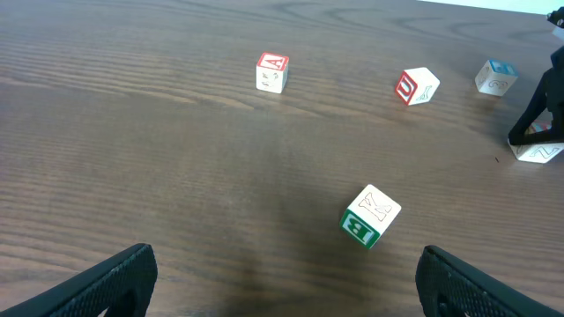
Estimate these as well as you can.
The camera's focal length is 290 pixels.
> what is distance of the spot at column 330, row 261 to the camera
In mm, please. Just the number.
211
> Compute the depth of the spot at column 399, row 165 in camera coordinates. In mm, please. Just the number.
275
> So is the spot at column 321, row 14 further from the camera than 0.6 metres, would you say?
No
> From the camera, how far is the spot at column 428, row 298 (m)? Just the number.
0.088
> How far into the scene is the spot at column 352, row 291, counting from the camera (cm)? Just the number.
20.0
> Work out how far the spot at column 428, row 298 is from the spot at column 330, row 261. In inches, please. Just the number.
5.0
